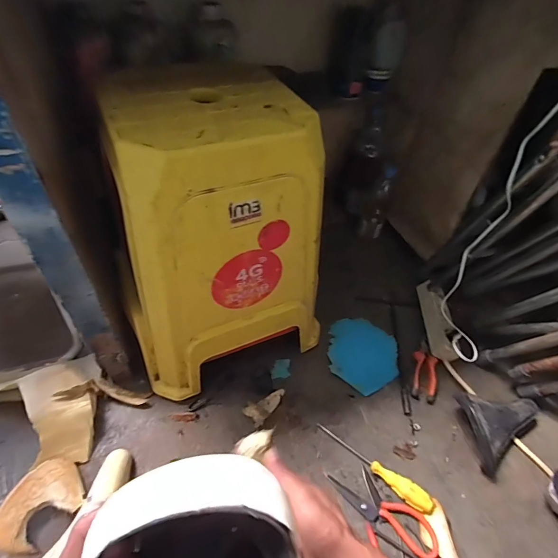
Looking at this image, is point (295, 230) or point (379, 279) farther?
point (379, 279)

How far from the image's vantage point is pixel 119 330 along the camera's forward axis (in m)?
0.629

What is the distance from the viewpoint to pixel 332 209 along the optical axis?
1047 mm

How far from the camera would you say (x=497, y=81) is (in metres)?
0.628

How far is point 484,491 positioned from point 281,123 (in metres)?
0.701

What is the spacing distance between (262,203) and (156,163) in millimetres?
144

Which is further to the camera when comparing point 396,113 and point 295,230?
point 396,113

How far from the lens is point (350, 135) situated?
36.66 inches

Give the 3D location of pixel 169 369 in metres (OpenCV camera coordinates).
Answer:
(-0.200, 0.165, 0.636)

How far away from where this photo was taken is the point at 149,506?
27.5cm

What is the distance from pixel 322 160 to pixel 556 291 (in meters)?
0.505

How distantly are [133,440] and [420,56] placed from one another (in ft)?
3.170

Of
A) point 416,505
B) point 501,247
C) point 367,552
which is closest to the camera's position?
point 367,552

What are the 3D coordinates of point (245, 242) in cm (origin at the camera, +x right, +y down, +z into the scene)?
(-4.8, -5.3, 49.8)

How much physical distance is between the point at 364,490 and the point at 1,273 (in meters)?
0.995

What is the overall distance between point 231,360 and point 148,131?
42.0 centimetres

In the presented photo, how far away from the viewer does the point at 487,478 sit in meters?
0.631

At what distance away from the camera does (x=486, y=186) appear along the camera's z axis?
77.4 cm

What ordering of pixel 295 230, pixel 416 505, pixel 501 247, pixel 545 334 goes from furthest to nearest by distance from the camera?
pixel 501 247 > pixel 545 334 > pixel 416 505 > pixel 295 230

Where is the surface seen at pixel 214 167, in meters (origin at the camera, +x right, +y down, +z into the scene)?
(-0.075, -0.130, 0.407)

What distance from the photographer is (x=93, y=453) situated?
604mm

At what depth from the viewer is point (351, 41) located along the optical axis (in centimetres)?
78.9

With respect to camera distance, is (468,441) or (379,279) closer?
(468,441)
